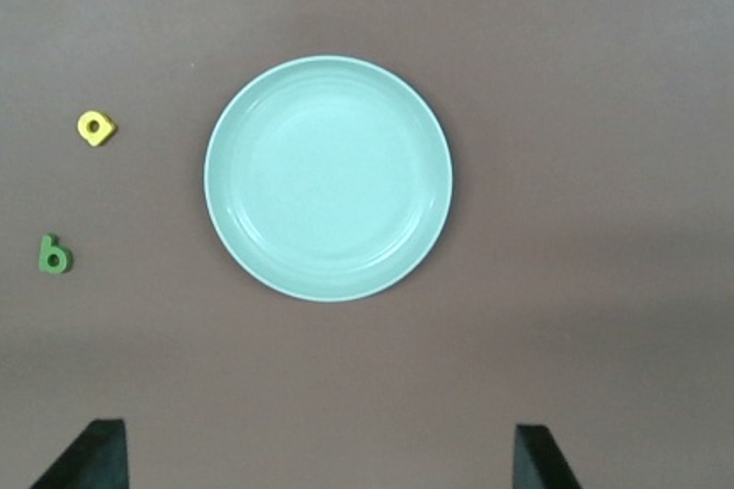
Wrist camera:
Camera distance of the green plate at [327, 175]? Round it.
55 centimetres
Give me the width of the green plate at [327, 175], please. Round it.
20 centimetres
